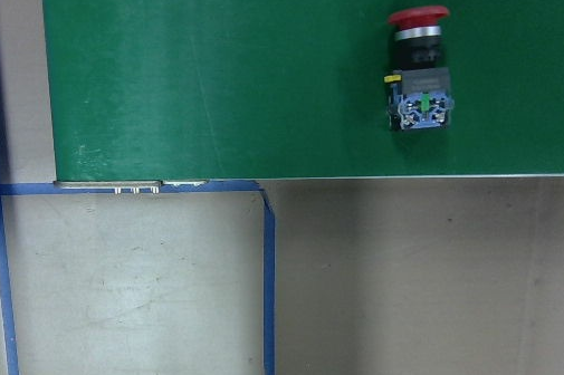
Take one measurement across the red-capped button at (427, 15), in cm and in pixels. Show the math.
Actual size ≈ 4.0 cm
Edge pixels: (388, 21), (450, 12)
Apparent size = √((450 − 388)² + (21 − 12)²) = 63 px
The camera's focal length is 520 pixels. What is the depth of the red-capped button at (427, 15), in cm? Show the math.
Depth = focal length × actual size / apparent size = 520 × 4.0 / 63 = 33.0 cm
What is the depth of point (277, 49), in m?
0.365
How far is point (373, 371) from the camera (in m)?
0.491
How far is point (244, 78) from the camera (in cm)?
36.9
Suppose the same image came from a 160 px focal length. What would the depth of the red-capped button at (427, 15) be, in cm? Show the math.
Depth = focal length × actual size / apparent size = 160 × 4.0 / 63 = 10.2 cm
